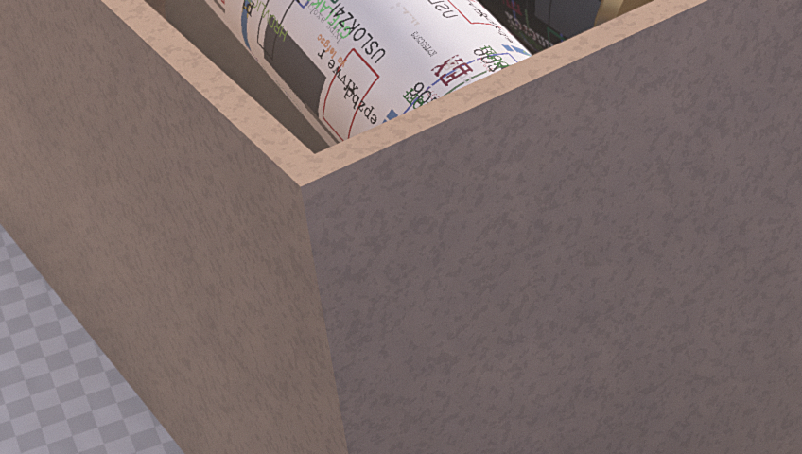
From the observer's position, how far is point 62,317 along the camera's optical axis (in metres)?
0.621

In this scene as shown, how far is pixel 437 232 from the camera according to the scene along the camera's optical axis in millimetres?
403

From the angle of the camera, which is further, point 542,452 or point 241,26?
point 241,26

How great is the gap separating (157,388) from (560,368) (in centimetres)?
15.7

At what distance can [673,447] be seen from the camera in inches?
19.27

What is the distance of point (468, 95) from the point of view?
0.395 meters

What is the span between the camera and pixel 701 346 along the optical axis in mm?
475

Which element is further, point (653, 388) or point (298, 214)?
point (653, 388)

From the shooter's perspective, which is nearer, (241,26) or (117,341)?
(241,26)

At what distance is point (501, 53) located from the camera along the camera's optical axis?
1.492 feet

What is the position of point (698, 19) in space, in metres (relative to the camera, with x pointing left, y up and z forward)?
(-0.066, 0.046, 0.415)

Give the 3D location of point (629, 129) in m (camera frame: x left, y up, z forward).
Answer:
(-0.051, 0.022, 0.421)

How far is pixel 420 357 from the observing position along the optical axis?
0.420 meters

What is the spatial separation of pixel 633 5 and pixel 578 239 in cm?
21.5

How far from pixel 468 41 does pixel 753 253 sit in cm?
8.9

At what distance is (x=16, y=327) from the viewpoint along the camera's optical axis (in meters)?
0.620

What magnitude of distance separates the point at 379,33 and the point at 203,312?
0.085m

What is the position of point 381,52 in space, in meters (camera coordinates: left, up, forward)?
(0.005, 0.042, 0.458)

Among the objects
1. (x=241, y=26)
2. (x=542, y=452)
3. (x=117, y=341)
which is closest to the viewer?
(x=542, y=452)

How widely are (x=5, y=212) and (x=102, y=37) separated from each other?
209 millimetres

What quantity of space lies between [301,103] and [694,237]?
4.20 inches

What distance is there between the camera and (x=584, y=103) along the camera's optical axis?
0.409m

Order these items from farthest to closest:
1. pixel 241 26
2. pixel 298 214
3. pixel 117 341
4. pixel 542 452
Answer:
pixel 117 341, pixel 241 26, pixel 542 452, pixel 298 214
